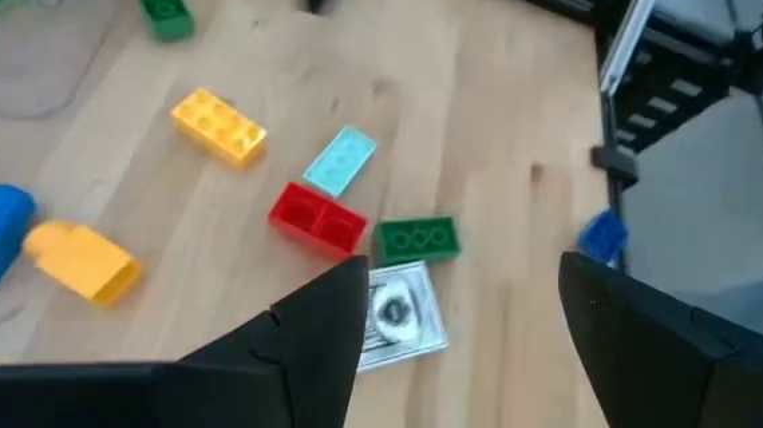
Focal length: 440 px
Lateral shift needed to align the end effector with the white playing-card box at (396, 318)? I need it in cm. No need to be exact. left: 3 centimeters
Moving forward 38 centimeters along where it's aimed, does the hand stay short of the white playing-card box at (396, 318)? nope
For alignment with the white playing-card box at (396, 318), how much vertical motion in the tool frame does the gripper need? I need it in cm. No need to be exact. down: 13 centimeters
